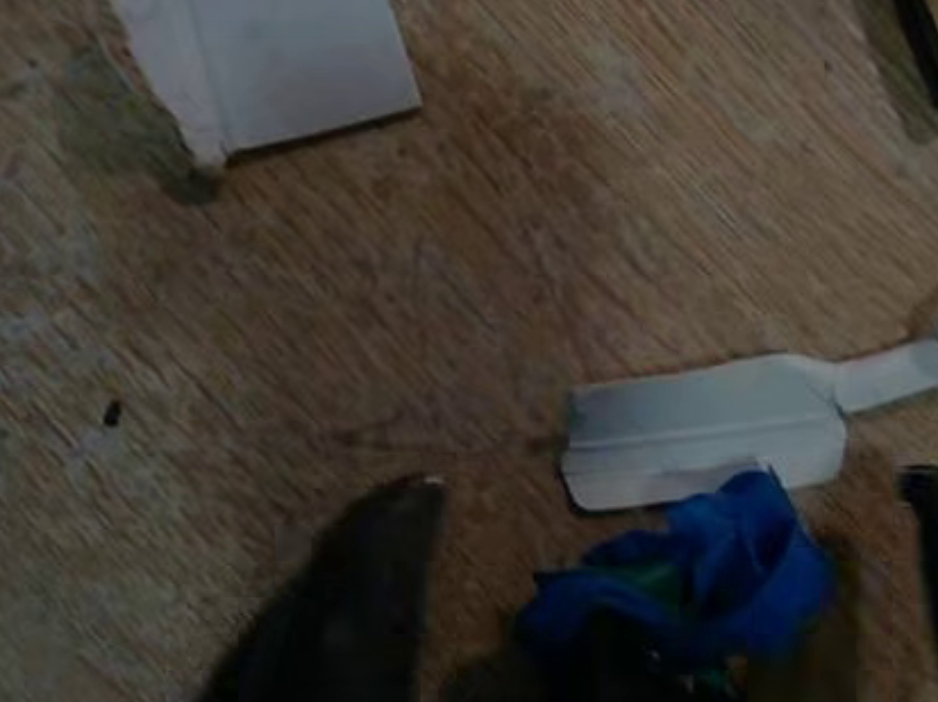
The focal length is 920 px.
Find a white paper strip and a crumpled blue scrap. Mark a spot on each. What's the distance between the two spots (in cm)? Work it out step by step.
White paper strip: pixel (741, 421), depth: about 12.0 cm
Crumpled blue scrap: pixel (698, 564), depth: about 10.4 cm
Offset in the image plane: about 1.7 cm
Depth offset = 12.0 - 10.4 = 1.6 cm
Total distance = sqrt(offset in the image plane^2 + depth offset^2) = sqrt(1.7^2 + 1.6^2) = 2.3 cm
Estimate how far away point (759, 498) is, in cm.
11.3
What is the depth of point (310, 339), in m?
0.12
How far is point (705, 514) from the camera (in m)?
0.11
